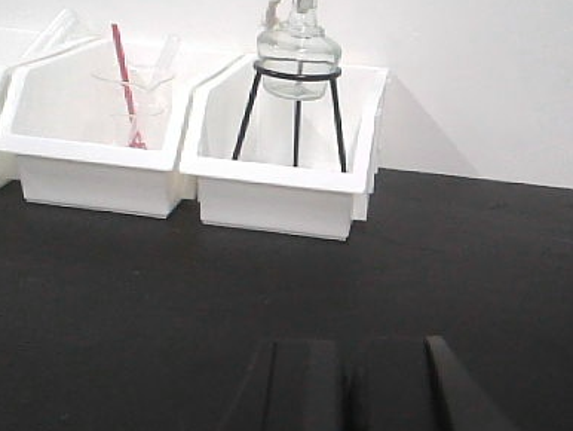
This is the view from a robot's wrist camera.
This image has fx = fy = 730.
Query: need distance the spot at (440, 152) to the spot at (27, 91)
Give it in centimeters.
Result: About 43 centimeters
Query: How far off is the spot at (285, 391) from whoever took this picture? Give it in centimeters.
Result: About 10 centimeters
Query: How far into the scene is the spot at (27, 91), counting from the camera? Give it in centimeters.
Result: About 67 centimeters
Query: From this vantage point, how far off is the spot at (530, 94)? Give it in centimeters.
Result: About 78 centimeters
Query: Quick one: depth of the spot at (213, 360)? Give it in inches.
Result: About 19 inches
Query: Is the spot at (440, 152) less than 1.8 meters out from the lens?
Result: Yes
